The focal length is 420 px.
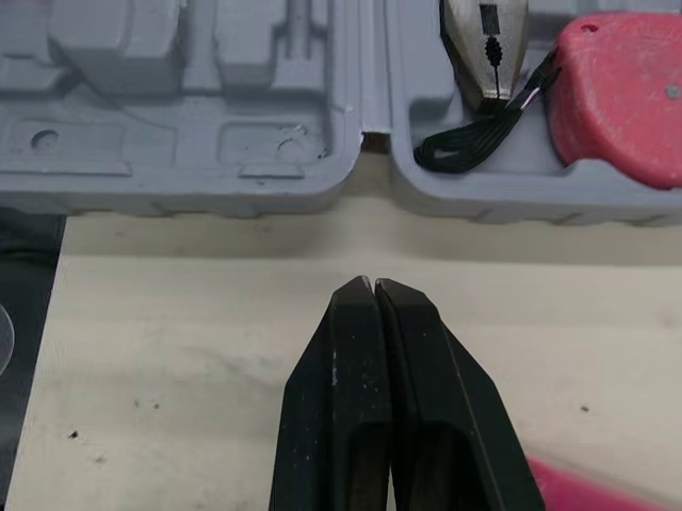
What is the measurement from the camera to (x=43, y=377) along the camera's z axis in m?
0.111

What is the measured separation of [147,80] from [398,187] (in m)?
0.077

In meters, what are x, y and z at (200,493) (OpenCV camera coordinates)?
(-0.036, 0.061, 0.106)

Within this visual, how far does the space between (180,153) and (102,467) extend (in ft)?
0.280

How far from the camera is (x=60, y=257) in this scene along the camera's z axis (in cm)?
11.9

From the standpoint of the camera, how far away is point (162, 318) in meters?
0.117

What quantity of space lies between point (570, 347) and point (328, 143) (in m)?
0.092

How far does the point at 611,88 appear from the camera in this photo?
121 mm

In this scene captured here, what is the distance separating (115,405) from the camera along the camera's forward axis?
4.35 inches

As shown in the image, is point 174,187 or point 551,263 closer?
point 174,187

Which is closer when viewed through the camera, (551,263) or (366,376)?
(366,376)

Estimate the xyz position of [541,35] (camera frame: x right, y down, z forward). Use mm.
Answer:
(66, -74, 137)

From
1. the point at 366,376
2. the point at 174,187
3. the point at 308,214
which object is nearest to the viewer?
the point at 366,376

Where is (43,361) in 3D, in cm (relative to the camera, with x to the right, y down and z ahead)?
(-8.1, 2.8, 11.2)

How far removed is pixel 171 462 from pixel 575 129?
146 mm

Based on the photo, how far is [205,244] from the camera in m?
0.122

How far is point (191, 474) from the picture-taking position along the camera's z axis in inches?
4.22

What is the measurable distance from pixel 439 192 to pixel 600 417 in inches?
3.11

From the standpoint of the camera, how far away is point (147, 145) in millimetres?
116

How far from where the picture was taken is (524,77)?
135 millimetres

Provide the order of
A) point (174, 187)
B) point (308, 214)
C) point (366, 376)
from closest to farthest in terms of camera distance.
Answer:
1. point (366, 376)
2. point (174, 187)
3. point (308, 214)

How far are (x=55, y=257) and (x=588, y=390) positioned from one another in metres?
0.158

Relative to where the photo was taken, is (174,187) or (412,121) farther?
(412,121)
